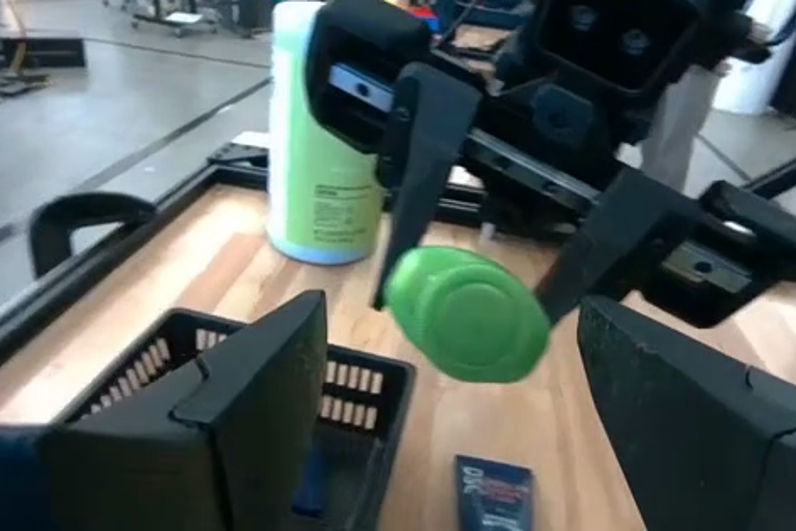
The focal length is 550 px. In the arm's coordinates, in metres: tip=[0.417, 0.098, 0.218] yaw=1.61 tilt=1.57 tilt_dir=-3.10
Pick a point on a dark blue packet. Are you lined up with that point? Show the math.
Dark blue packet: at (493, 482)
Spot straight below the gripper: (455, 327)
Offset right in the picture ≈ 0.057 m
Offset up in the picture ≈ 0.141 m (measured parallel to the ground, though from here the point appears below the landing spot)
Picture right, in the arm's axes = (cos(yaw), sin(yaw)) = (cos(1.61), sin(1.61)) = (-0.039, 0.999)
Picture up, in the arm's axes = (-sin(yaw), cos(yaw)) = (-0.999, -0.039)
Move = offset right × picture right + offset up × picture up = 0.057 × (-0.039, 0.999) + 0.141 × (-0.999, -0.039) = (-0.143, 0.051) m
New position = tip + move = (0.417, 0.098) + (-0.143, 0.051) = (0.274, 0.149) m
Length of the move = √((-0.143)² + 0.051²) = 0.152 m
Lined up (within 0.02 m)? 0.152 ≥ 0.02, so no
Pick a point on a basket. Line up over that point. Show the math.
Basket: at (370, 380)
Spot straight below the gripper: (455, 327)
Offset right in the picture ≈ -0.017 m
Offset up in the picture ≈ 0.175 m (measured parallel to the ground, though from here the point appears below the landing spot)
Picture right, in the arm's axes = (cos(yaw), sin(yaw)) = (cos(1.61), sin(1.61)) = (-0.039, 0.999)
Picture up, in the arm's axes = (-sin(yaw), cos(yaw)) = (-0.999, -0.039)
Move = offset right × picture right + offset up × picture up = -0.017 × (-0.039, 0.999) + 0.175 × (-0.999, -0.039) = (-0.174, -0.024) m
New position = tip + move = (0.417, 0.098) + (-0.174, -0.024) = (0.243, 0.074) m
Length of the move = √((-0.174)² + (-0.024)²) = 0.176 m
Lined up to begin with (within 0.02 m)? 0.176 ≥ 0.02, so no
